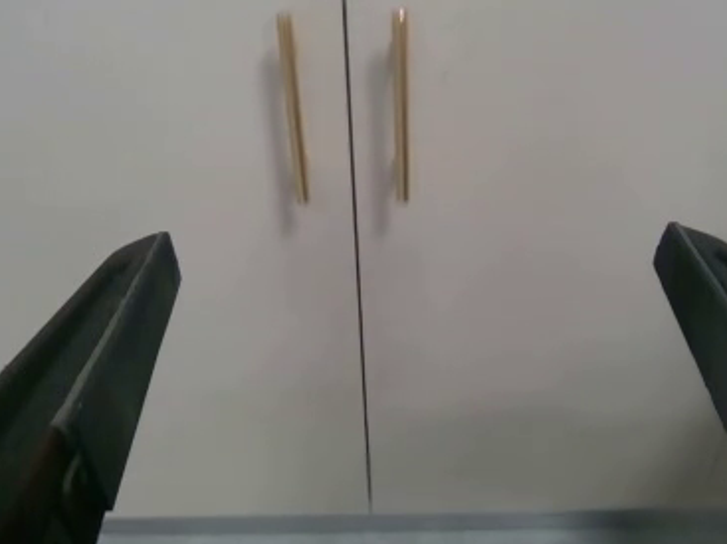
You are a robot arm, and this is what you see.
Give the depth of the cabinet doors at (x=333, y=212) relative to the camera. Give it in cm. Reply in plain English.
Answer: The camera's distance to the cabinet doors at (x=333, y=212) comes out to 55.5 centimeters.
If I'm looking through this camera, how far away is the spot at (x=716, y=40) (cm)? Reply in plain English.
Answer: Relative to the camera, the spot at (x=716, y=40) sits at a depth of 47.0 centimeters.
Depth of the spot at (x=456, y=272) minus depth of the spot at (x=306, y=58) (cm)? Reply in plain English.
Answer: The distance from the camera to the spot at (x=456, y=272) exceeds that to the spot at (x=306, y=58) by 10.8 centimeters.
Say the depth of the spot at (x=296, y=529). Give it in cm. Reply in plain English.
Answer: Measured from the camera, the spot at (x=296, y=529) is 85.8 centimeters away.
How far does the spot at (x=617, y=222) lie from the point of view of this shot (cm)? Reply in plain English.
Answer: Seen from the camera, the spot at (x=617, y=222) lies at a depth of 55.7 centimeters.
